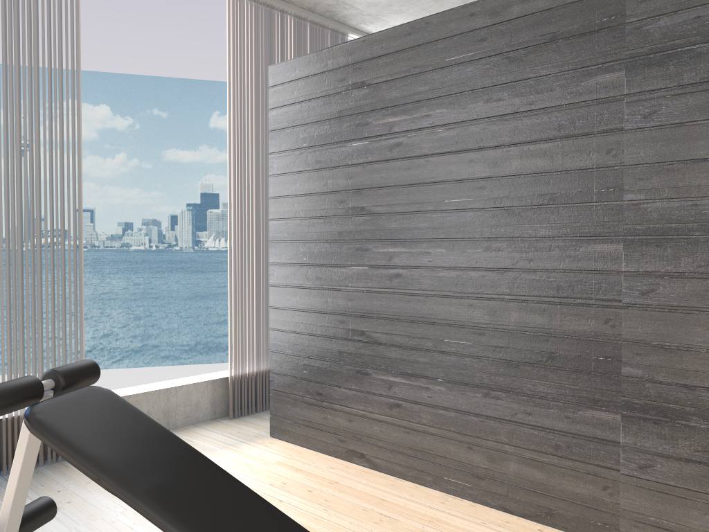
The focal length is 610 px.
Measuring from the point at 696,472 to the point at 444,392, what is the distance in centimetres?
102

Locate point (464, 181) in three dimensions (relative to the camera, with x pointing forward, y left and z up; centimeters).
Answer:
(266, -48, 36)

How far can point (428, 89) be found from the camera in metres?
2.77

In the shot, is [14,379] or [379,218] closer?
[14,379]

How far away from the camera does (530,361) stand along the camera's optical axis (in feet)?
8.06

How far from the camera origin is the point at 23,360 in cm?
304

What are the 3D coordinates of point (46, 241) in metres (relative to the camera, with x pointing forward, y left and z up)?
(3.08, 1.55, 0.12)

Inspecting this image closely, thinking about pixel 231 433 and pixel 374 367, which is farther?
pixel 231 433

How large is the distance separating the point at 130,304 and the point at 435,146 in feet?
100

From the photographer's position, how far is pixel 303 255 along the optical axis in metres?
3.35

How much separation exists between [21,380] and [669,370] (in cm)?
202

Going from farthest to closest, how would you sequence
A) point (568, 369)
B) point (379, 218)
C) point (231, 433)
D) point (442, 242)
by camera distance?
1. point (231, 433)
2. point (379, 218)
3. point (442, 242)
4. point (568, 369)

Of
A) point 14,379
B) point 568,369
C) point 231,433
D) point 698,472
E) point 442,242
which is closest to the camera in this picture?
point 14,379

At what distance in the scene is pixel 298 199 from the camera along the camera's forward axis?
3374 millimetres

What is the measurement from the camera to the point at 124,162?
3058 centimetres

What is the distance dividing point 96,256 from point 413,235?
3042cm

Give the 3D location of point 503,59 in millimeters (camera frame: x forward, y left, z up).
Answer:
(2513, -611, 846)

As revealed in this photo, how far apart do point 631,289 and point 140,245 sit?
102 feet

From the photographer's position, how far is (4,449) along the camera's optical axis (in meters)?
2.96

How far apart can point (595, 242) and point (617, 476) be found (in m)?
0.86

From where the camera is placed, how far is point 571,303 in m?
2.35

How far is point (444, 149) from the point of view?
8.92 ft

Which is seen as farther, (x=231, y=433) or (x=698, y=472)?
(x=231, y=433)
